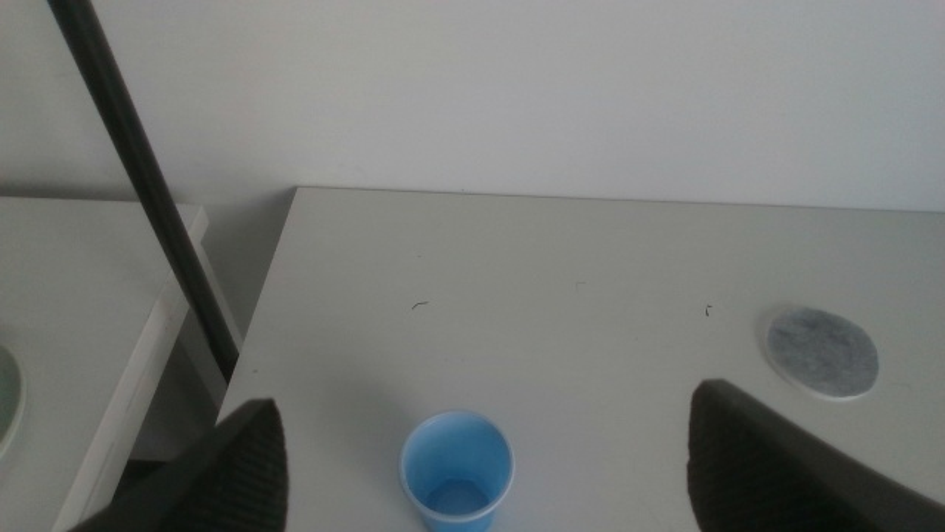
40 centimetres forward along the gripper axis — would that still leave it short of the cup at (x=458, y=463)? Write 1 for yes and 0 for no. 0
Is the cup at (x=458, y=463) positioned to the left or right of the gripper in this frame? left
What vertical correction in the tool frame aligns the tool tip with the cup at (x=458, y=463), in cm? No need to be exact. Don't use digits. twenty-two centimetres down
